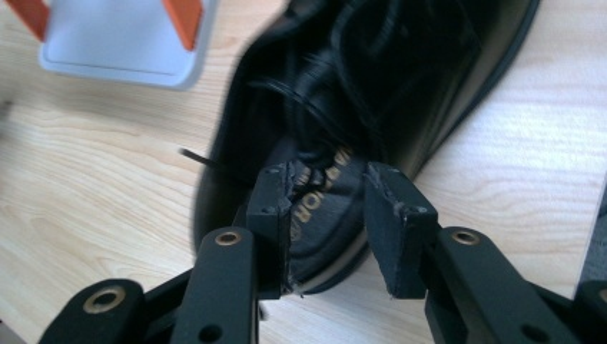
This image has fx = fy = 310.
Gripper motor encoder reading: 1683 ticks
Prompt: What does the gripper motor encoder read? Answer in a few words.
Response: 1683 ticks

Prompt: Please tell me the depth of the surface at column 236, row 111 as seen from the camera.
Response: It's roughly 0.138 m from the lens.

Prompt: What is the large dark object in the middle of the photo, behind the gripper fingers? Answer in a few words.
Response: A black shoe

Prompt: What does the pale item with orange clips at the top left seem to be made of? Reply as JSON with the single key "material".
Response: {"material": "plastic"}

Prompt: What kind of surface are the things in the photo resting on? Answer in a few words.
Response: A light wood-grain surface

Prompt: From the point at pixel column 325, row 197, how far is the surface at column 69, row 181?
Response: Around 0.320 m, point to point.

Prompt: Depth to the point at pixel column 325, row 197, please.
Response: Looks like 0.151 m.

